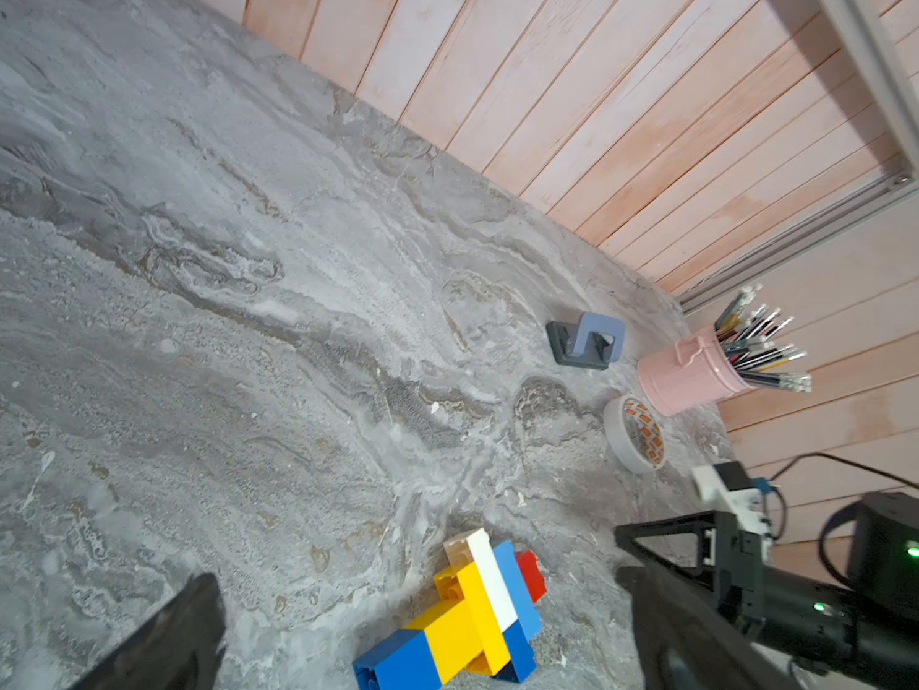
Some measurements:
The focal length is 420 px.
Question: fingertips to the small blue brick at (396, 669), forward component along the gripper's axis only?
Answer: ~7.8 centimetres

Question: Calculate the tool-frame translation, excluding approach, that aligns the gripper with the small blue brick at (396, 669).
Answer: left by 1.9 centimetres / down by 18.3 centimetres

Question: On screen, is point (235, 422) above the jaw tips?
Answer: yes

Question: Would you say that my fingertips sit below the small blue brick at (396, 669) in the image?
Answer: no

